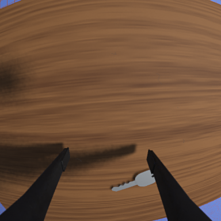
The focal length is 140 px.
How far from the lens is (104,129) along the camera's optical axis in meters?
0.111

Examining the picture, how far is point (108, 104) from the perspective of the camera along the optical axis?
0.105 meters

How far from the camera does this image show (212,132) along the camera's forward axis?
0.121 meters

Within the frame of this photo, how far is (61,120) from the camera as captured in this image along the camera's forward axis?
10.6 cm

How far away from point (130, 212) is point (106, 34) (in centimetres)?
20.8

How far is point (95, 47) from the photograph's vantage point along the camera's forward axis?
0.296ft

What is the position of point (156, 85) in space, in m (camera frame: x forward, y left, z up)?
(0.102, -0.035, 0.019)

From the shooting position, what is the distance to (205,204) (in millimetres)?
180

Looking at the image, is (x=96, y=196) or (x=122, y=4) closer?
(x=122, y=4)

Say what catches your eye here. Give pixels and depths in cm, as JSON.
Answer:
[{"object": "key", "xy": [139, 180], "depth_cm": 13.0}]

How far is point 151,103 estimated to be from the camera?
10.6cm

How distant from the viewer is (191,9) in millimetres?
81

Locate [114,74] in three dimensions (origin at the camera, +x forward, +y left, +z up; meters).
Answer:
(0.097, -0.003, 0.025)

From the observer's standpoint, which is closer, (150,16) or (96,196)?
(150,16)

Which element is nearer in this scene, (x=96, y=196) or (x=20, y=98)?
(x=20, y=98)

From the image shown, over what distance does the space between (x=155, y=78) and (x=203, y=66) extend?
0.157 ft

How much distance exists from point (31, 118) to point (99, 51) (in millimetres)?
76

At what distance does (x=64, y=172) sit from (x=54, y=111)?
64 millimetres
